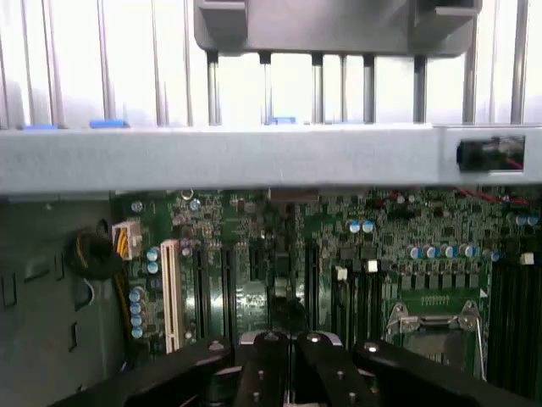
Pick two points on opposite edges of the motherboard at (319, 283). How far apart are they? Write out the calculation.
Real size ~ 27.6 cm
Edges: (130, 286), (494, 282)
Size in the image = sqrt((494 - 130)**2 + (286 - 282)**2) = 364 px
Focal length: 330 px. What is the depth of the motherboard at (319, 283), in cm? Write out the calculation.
Distance = focal length * real size / size in the image = 330 * 27.6 / 364 = 25.0 cm
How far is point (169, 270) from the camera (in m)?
0.236
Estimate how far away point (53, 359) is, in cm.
17.0
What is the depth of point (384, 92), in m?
0.257
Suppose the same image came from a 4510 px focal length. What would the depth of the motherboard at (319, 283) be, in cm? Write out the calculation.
Distance = focal length * real size / size in the image = 4510 * 27.6 / 364 = 342.0 cm
